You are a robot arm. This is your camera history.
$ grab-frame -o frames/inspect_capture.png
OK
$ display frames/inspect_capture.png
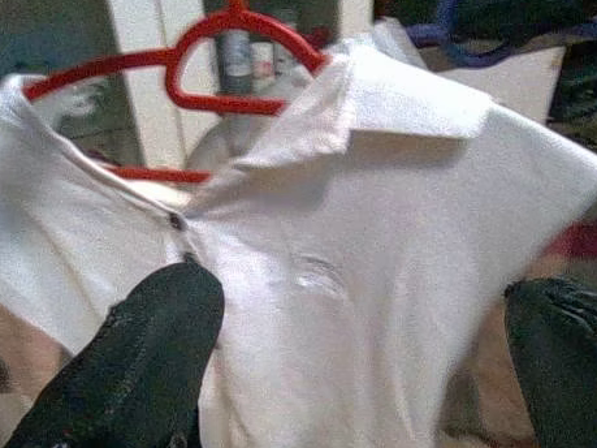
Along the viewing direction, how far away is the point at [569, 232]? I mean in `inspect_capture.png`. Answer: About 229 millimeters.
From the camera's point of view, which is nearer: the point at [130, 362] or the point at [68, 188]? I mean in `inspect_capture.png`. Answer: The point at [130, 362] is nearer the lens.
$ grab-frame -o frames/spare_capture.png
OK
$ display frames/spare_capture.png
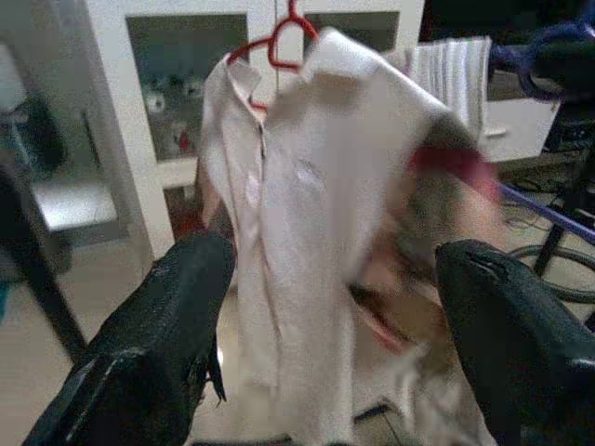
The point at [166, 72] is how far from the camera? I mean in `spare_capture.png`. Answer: I'd say 827 millimeters.
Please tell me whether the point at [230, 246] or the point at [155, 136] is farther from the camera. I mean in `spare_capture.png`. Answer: The point at [155, 136] is the more distant one.
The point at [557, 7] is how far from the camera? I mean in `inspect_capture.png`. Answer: It's roughly 254 millimeters from the lens.
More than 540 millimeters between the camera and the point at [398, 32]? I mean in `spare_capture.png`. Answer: Yep
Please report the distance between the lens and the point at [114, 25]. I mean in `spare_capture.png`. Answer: It's roughly 714 millimeters from the lens.
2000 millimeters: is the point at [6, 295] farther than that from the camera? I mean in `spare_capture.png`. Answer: Nope
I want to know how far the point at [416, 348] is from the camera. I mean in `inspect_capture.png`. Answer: I'd say 268 millimeters.
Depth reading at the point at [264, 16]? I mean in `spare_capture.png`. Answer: The camera is 807 millimeters from the point at [264, 16].
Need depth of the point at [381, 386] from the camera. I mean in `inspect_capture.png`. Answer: The point at [381, 386] sits about 287 millimeters away.
